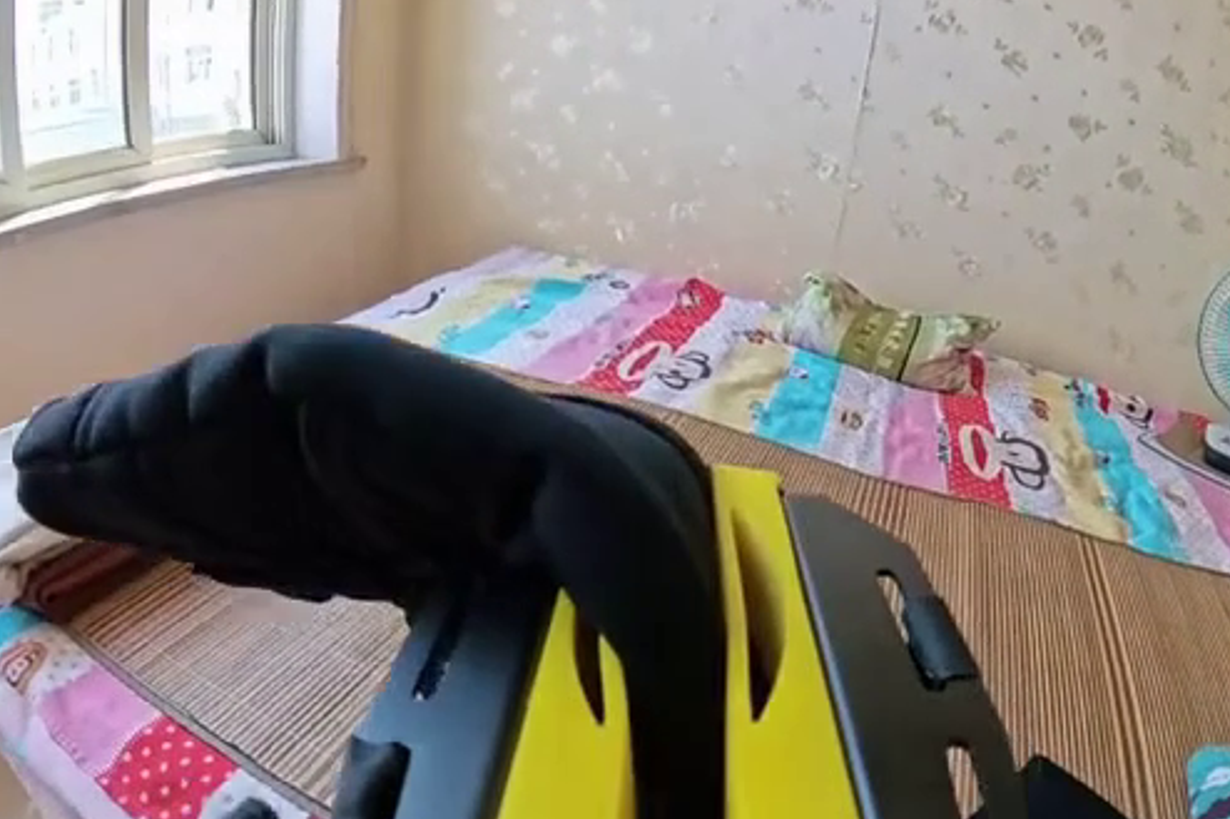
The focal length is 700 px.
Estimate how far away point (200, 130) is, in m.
1.824
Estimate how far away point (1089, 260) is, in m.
1.800
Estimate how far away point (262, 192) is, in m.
1.887
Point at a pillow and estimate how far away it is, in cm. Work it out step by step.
Position in the image: (832, 317)
Edge pixels: (790, 308), (970, 358)
Apparent span = sqrt((970 - 790)^2 + (358 - 308)^2) = 187 px
Real span: about 51.8 cm
Distance = focal length * real span / apparent span = 700 * 51.8 / 187 = 193.9 cm
